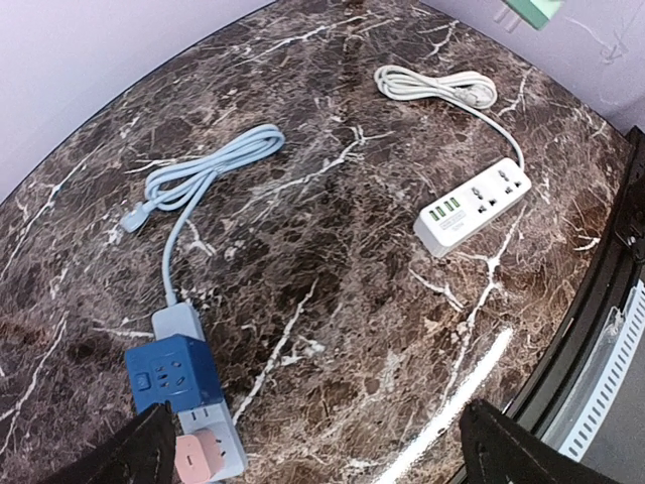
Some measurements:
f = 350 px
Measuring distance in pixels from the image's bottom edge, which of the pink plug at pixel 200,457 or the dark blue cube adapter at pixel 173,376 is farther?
The dark blue cube adapter
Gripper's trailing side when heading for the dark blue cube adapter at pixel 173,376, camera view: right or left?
Right
